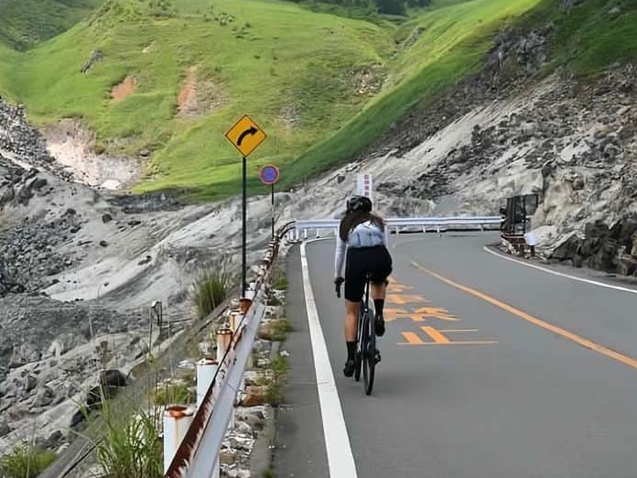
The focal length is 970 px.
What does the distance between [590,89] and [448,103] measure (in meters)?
13.8

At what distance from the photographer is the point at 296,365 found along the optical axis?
10.9 metres

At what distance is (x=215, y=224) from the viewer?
155ft

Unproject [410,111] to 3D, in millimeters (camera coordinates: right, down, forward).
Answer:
(7034, -9763, 73555)

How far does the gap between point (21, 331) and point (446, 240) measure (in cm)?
1829

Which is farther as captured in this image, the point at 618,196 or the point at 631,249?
the point at 618,196

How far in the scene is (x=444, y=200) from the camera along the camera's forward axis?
51.8 m

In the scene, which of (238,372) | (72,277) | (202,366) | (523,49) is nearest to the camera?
(202,366)

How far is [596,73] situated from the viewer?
56.4 meters

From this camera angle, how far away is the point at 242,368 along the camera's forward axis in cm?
813

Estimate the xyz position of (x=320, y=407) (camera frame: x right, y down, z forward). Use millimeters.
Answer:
(21, 1495, 8581)

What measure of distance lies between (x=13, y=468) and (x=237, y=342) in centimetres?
238

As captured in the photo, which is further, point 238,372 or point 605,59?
point 605,59

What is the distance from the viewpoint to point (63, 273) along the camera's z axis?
4325 centimetres

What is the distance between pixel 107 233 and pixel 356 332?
4177 centimetres

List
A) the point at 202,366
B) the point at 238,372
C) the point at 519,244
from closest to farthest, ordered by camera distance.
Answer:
the point at 202,366 < the point at 238,372 < the point at 519,244

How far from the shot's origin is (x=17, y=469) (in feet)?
27.6

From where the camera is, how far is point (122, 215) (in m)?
54.2

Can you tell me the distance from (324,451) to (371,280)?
8.39 ft

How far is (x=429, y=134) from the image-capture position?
211 feet

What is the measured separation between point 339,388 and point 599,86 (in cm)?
4949

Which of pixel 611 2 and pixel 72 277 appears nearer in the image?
pixel 72 277

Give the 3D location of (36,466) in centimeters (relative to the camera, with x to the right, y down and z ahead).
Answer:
(-244, 196, 845)
